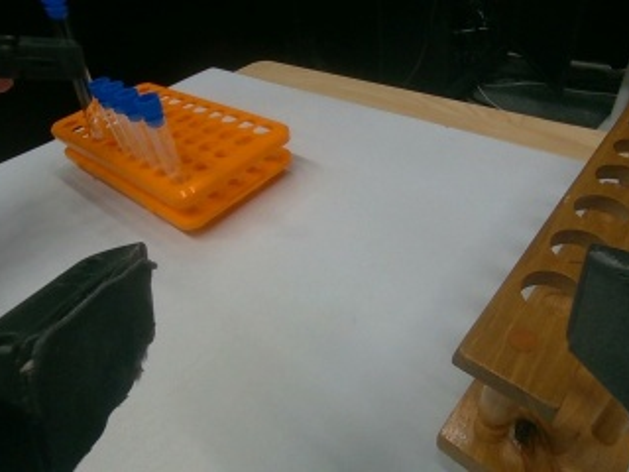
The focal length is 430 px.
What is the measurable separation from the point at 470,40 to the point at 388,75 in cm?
41.0

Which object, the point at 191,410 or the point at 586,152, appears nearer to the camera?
the point at 191,410

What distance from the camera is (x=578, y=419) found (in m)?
0.192

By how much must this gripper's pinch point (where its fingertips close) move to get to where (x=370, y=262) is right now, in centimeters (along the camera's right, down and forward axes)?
(3.1, 1.0, 19.1)

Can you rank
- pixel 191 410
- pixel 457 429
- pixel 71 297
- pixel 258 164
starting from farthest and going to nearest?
pixel 258 164
pixel 191 410
pixel 457 429
pixel 71 297

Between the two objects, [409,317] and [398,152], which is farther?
[398,152]

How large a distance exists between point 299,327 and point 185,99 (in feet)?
0.977

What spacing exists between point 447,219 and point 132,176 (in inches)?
10.04

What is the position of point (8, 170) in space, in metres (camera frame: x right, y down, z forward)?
(-0.346, -0.075, 0.479)

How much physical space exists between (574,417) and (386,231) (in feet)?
0.563

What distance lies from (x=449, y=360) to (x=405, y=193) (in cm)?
15.9

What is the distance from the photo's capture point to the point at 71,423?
6.3 cm

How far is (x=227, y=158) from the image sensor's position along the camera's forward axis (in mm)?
345

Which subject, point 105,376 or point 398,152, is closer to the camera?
point 105,376

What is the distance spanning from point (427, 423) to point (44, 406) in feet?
0.646

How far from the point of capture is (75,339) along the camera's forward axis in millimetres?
64

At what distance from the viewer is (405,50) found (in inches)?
58.67

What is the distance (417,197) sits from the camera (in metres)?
0.353

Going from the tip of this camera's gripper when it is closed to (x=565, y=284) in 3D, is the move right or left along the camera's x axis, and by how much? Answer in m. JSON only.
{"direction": "right", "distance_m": 0.089}

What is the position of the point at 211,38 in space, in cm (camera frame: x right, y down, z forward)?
(-32.4, -62.1, 133.5)

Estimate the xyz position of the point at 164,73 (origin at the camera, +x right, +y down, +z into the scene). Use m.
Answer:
(-0.437, -0.472, 1.237)

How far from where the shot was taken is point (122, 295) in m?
0.076

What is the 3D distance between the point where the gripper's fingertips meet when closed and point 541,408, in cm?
8.0

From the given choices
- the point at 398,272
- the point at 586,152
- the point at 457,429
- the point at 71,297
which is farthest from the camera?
the point at 586,152

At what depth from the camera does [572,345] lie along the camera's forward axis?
8.7 centimetres

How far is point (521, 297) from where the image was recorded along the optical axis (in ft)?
0.529

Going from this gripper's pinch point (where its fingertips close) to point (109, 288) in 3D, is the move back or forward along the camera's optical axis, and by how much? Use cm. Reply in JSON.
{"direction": "back", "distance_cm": 4.0}
